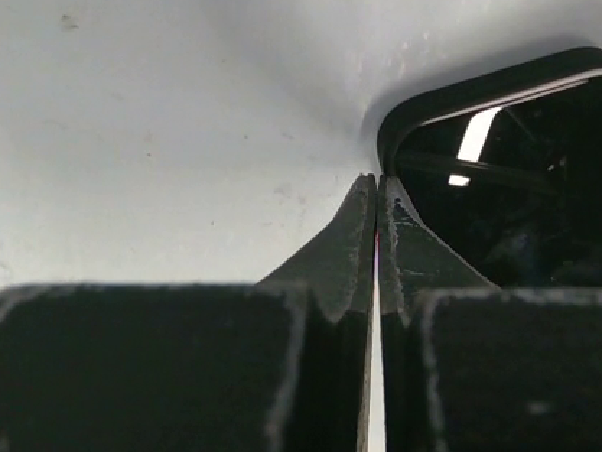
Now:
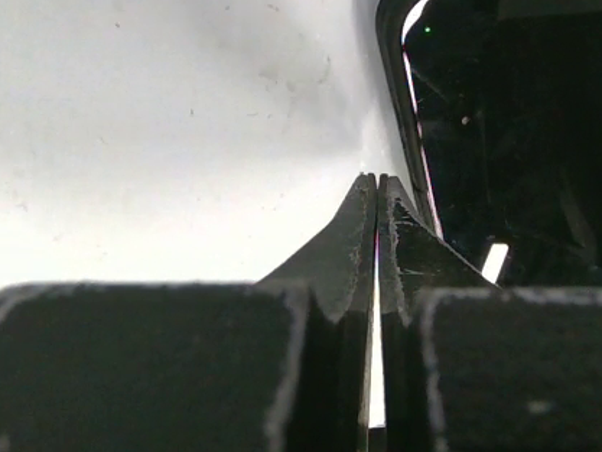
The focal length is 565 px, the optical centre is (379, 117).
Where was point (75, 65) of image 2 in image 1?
[111, 187]
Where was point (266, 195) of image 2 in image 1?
hidden
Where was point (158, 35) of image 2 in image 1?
[184, 161]
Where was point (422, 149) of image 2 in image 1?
hidden
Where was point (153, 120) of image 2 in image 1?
[178, 231]
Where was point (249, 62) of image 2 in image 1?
[264, 181]
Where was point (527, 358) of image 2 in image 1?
on the gripper
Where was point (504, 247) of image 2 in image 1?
hidden
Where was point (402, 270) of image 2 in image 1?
on the gripper
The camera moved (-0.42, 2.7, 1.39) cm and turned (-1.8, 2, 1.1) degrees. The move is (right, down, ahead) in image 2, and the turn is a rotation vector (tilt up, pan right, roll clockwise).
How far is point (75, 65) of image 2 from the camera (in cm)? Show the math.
Same point in image 1: (111, 187)
Lens distortion: small
With the camera's turn undone = (111, 187) rotated by (1.8, -2, -1.1) degrees = (89, 175)
Shift in y = 175 - 65 = 110 px
Pixels from centre = 175 - 117 = 58 px
Depth = (focal length * move down - pixels from centre * move ahead) / shift = (565 * 2.7 - 58 * 1.39) / 110 = (1525.5 - 80.62) / 110 = 1444.88 / 110 = 13.1 cm
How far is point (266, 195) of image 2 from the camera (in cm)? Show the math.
Same point in image 1: hidden, so can't triangulate
Depth ~ 15.8 cm
